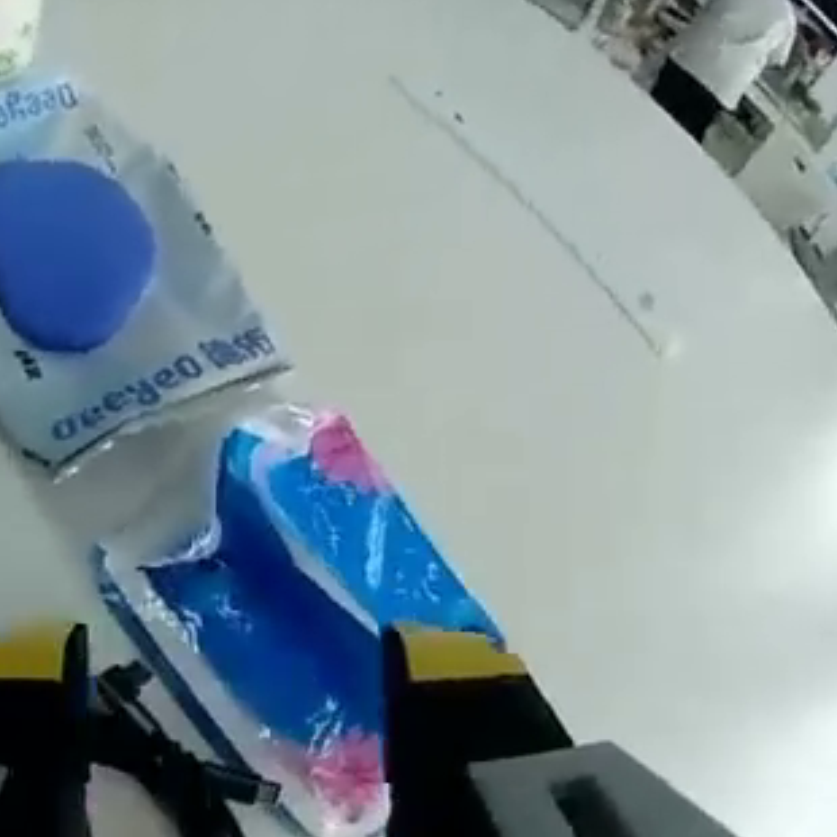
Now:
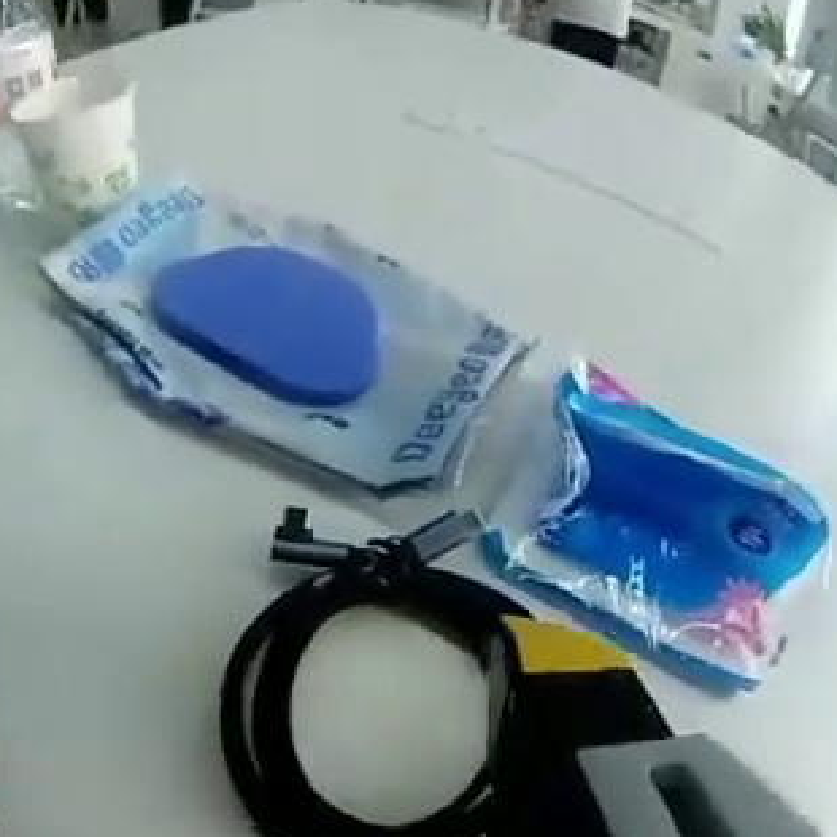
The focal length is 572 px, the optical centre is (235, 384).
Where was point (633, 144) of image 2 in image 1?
[639, 204]
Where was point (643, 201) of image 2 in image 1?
[602, 266]
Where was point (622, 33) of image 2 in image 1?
[729, 104]
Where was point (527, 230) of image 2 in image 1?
[421, 242]
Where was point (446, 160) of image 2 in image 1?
[390, 136]
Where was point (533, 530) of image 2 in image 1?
[149, 571]
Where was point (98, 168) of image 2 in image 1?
out of view
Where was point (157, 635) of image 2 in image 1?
out of view
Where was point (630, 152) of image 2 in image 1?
[629, 210]
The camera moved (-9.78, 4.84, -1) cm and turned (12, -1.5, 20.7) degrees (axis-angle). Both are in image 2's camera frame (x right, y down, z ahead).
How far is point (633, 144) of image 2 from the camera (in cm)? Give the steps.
In image 1: (639, 204)
Lens distortion: too large to triangulate
Depth by eye ≈ 44.7 cm
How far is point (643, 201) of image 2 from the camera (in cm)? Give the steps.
In image 1: (602, 266)
Lens distortion: too large to triangulate
Depth by eye ≈ 36.0 cm
